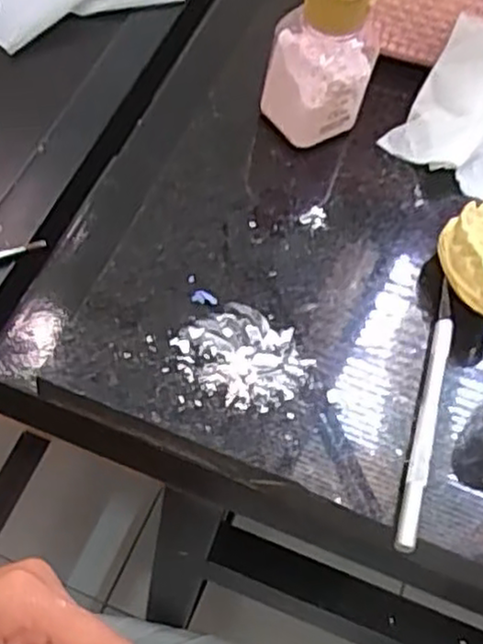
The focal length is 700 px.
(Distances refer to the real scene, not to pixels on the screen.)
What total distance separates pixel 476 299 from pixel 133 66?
13.68 inches

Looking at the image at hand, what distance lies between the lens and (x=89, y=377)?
31.6 centimetres

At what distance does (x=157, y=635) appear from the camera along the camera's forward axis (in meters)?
0.50

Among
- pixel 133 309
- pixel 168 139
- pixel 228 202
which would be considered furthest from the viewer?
pixel 168 139

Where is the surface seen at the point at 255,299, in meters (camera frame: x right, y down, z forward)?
(0.005, -0.007, 0.355)

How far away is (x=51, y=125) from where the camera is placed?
1.753 feet

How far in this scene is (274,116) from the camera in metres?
0.43

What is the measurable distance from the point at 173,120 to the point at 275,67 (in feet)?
0.23

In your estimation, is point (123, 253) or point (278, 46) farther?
point (278, 46)

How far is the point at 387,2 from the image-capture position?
45.4 centimetres

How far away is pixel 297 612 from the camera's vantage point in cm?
40.7

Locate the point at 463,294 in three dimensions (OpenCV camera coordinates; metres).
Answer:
(0.100, -0.008, 0.358)

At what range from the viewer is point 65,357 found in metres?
0.32

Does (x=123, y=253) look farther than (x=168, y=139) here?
No

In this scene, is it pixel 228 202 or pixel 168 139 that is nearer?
pixel 228 202

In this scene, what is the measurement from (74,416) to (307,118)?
7.83 inches

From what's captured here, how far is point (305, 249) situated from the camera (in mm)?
382

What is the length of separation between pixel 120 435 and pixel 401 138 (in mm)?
228

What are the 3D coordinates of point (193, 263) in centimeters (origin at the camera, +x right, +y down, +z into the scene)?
(-2.6, -2.6, 36.7)

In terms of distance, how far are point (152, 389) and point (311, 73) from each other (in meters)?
0.19

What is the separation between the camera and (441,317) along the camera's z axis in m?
0.35

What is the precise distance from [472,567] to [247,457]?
0.10 meters

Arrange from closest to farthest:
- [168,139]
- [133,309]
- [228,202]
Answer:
[133,309] → [228,202] → [168,139]
